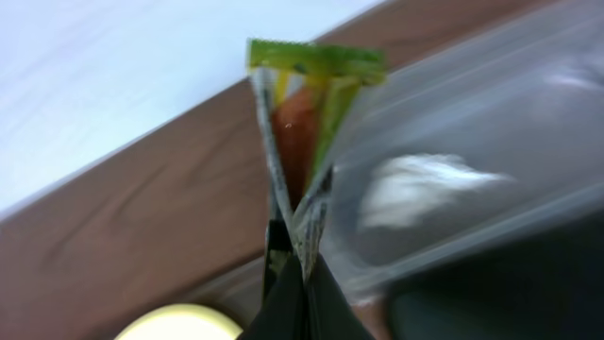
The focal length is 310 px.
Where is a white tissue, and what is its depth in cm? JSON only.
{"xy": [418, 182], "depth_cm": 24.8}
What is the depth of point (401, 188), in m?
0.253
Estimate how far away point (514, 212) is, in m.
0.260
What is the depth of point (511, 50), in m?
0.341
